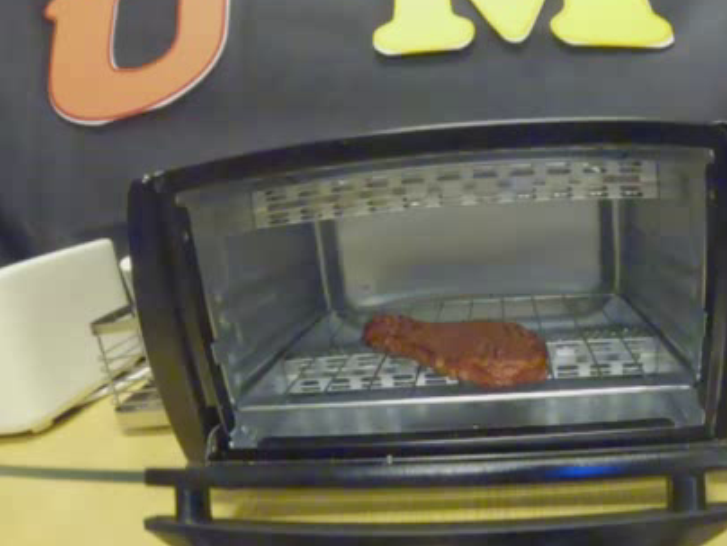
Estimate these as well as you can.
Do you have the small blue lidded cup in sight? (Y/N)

N

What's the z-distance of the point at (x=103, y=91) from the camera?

26.7 inches

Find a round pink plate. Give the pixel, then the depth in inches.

I'd need a view that shows the round pink plate, and this one doesn't.

